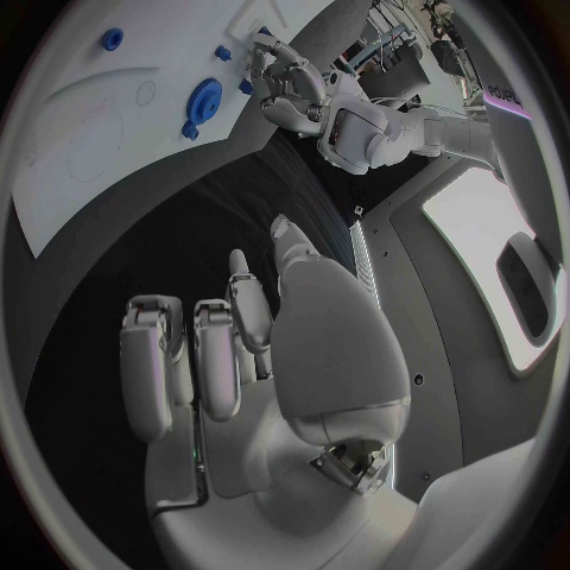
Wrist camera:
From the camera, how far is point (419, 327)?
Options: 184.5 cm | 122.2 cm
122.2 cm

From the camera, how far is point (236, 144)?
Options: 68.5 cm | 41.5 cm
41.5 cm

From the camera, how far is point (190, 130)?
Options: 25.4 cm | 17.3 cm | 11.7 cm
17.3 cm

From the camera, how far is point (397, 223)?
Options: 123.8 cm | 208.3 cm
208.3 cm

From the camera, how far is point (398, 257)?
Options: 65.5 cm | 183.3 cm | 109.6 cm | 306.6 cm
183.3 cm

